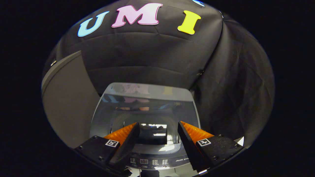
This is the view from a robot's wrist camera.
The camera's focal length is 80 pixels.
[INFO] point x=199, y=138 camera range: 77 mm
